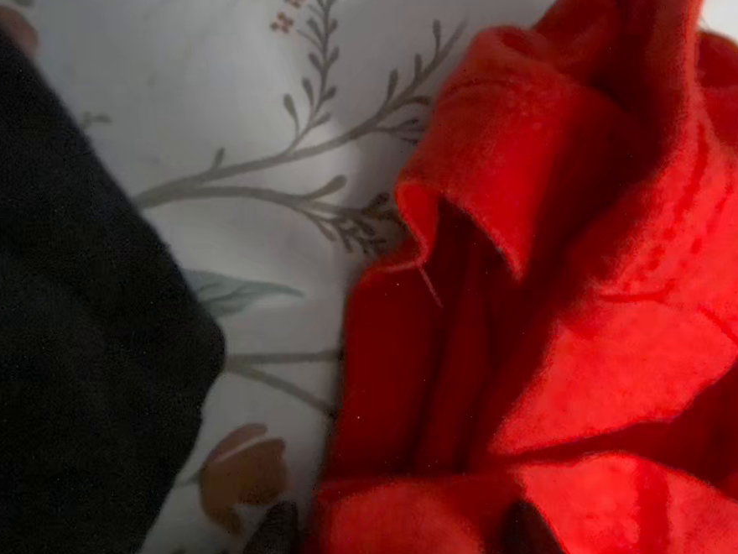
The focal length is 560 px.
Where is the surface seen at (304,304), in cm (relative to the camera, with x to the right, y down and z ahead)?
(-1.1, 0.4, 10.3)

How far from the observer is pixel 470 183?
0.256ft

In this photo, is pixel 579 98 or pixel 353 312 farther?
pixel 353 312

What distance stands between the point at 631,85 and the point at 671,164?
0.020 metres

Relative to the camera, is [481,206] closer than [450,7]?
Yes

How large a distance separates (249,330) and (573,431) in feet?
0.185

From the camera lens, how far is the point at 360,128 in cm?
10.5

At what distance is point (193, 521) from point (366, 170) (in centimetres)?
6.2

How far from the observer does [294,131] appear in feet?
0.326

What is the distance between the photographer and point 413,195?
0.284 ft

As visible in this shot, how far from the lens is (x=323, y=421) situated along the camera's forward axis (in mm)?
106

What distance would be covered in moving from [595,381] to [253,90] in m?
0.072

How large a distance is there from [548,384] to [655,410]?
3.0cm

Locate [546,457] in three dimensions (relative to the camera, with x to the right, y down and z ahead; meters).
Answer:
(0.030, 0.028, 0.096)

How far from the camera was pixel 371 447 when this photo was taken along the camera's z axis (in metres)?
0.102

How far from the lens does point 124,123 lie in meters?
0.087

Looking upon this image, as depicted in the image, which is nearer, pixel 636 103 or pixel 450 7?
pixel 636 103

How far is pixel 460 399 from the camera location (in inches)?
3.80

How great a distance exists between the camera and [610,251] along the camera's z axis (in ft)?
0.245

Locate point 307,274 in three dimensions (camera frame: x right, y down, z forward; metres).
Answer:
(-0.011, -0.001, 0.102)

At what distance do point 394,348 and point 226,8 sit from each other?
62 millimetres
